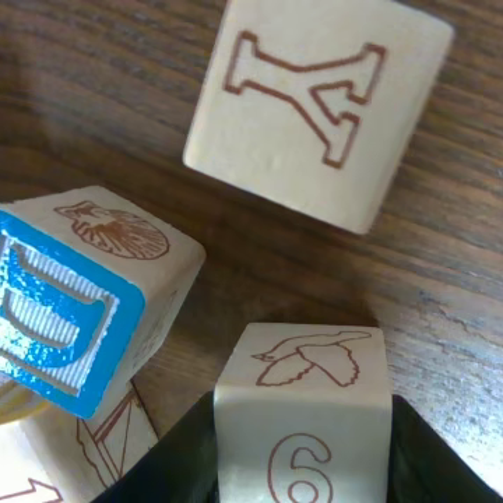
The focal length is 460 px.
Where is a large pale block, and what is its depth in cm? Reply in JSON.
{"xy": [324, 67], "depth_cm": 6.2}
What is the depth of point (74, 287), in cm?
7.5
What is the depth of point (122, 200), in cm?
10.0
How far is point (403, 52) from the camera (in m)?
0.060
